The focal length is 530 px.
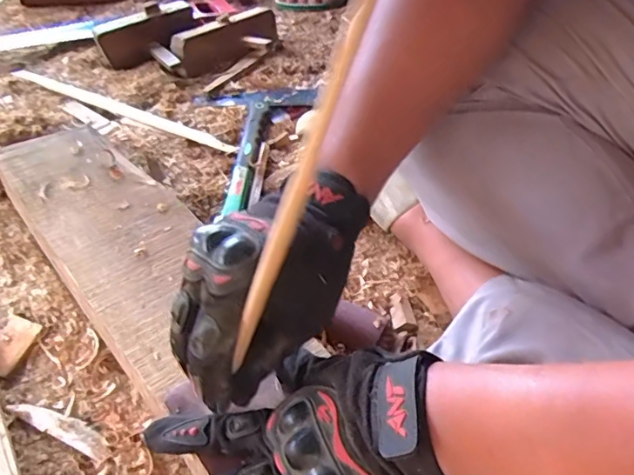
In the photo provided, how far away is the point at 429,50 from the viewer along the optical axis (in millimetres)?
356

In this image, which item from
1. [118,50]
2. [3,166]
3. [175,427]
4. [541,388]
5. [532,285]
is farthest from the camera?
[118,50]

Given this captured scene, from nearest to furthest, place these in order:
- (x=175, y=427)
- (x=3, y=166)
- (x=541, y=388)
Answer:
(x=541, y=388), (x=175, y=427), (x=3, y=166)

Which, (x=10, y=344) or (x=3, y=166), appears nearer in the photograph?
(x=10, y=344)

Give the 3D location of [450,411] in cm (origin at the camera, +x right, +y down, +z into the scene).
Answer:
(6.4, 8.3, 25.2)

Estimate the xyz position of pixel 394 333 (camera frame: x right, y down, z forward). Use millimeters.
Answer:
(69, 85, 467)

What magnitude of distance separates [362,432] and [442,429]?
4.6cm

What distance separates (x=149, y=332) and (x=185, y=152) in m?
0.29

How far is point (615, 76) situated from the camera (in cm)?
36.4

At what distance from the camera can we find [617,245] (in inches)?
14.52

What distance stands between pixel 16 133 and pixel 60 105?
0.08 metres

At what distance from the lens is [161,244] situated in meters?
0.47

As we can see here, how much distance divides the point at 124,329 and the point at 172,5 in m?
0.56

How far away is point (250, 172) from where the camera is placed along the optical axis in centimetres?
60.1

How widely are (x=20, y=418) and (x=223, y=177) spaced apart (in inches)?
12.19

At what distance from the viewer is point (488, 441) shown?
0.24 meters

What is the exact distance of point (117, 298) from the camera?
428 mm

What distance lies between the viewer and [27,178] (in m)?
0.53

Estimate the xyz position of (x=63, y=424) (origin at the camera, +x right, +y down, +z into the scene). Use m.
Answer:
(-0.202, 0.149, 0.422)

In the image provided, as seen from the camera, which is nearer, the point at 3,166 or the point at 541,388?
the point at 541,388

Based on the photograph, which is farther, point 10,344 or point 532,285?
point 10,344

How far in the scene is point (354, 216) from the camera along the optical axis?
34.3cm

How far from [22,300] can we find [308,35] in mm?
640
